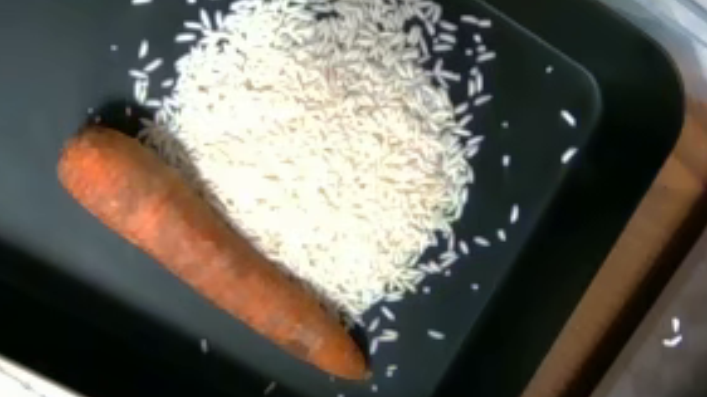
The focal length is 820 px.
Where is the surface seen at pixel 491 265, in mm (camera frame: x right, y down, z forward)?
(51, 25, 304)

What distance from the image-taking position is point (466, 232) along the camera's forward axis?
0.985ft

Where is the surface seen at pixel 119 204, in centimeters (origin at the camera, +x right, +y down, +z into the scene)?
(-7.3, 0.2, 25.3)

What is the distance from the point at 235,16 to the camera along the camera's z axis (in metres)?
0.277

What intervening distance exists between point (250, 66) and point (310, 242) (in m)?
0.064

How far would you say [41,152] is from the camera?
274 mm

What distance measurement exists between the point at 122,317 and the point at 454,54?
0.149 metres

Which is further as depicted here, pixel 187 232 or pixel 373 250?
pixel 373 250

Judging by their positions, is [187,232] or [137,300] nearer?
[187,232]

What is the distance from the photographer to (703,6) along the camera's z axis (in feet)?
0.670

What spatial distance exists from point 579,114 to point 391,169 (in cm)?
7.4

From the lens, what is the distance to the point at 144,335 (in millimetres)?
288

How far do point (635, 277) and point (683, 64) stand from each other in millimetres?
88

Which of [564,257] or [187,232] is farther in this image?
[564,257]

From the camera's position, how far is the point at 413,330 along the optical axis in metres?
0.302

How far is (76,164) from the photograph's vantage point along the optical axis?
0.251 metres

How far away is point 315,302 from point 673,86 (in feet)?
0.456

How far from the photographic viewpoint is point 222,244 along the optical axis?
0.268 metres

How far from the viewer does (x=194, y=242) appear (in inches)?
10.34

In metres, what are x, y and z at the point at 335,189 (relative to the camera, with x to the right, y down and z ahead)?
(-0.006, -0.003, 0.288)

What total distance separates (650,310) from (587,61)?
0.100 meters
